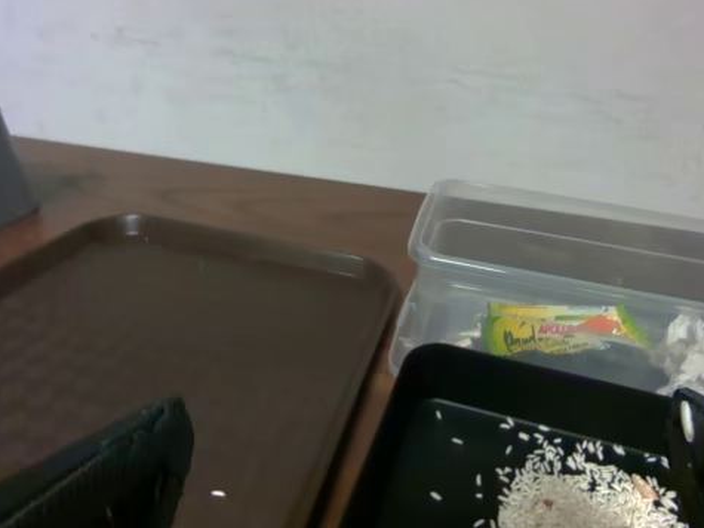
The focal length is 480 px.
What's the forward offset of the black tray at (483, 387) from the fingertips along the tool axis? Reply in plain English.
7.0 inches.

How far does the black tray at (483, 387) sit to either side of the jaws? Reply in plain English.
It comes to 1.6 inches to the right.

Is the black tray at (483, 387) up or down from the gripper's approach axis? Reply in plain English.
You'd move down.

